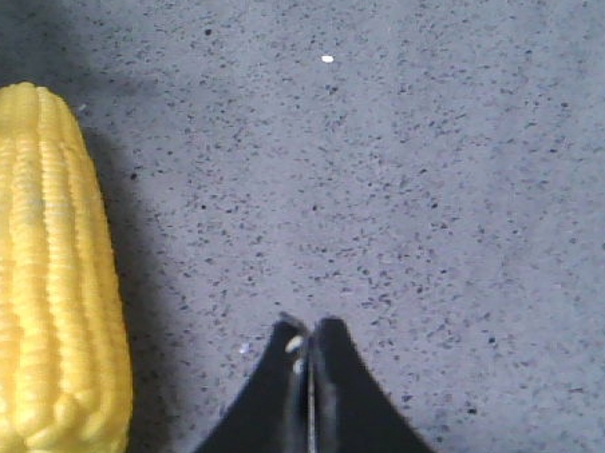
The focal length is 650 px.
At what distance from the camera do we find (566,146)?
27.9 cm

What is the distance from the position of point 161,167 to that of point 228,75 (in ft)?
0.213

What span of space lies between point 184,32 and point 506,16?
16.9 cm

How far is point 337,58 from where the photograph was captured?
0.323 m

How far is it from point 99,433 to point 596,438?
0.146m

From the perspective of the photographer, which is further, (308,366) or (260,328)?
(260,328)

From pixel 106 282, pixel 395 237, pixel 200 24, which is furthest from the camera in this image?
pixel 200 24

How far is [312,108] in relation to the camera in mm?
301

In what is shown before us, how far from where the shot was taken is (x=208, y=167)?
28.2 cm

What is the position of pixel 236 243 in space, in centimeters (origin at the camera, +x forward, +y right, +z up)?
(25.7, -2.6, -0.7)

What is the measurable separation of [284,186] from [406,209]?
2.02 inches

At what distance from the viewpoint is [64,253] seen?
0.663ft

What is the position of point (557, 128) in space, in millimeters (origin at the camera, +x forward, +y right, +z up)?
(286, 112, 43)

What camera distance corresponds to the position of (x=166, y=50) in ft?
1.093

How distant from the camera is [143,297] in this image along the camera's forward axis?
0.802 ft

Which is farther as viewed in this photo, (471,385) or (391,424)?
(471,385)

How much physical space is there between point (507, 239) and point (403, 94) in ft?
0.300

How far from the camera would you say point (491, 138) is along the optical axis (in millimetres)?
284

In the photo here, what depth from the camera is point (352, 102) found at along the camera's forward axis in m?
0.303

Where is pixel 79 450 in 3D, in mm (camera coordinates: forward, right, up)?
(180, -59, -60)

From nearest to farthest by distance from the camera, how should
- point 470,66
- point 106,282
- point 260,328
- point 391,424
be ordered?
point 391,424, point 106,282, point 260,328, point 470,66

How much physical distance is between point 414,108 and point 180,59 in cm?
12.1

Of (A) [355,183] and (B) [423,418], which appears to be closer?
(B) [423,418]
